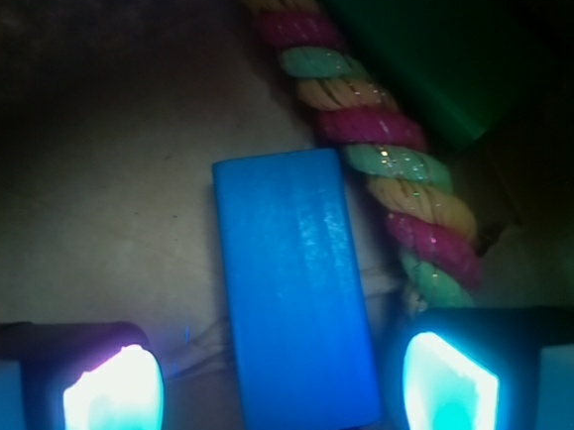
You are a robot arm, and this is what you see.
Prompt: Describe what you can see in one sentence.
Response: A blue rectangular block lies on a dull, dimly lit surface between my gripper's glowing fingertips, next to a twisted pink, teal and tan rope and a dark green object.

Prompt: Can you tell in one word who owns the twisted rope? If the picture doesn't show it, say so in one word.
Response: Unknown

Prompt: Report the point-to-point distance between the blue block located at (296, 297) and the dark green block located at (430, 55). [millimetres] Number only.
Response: 66

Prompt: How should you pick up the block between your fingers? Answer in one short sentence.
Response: Close the fingers gently on its two long sides, keeping clear of the rope beside it.

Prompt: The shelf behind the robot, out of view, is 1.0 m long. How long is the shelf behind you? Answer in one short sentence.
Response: The shelf behind me is 1.0 m long.

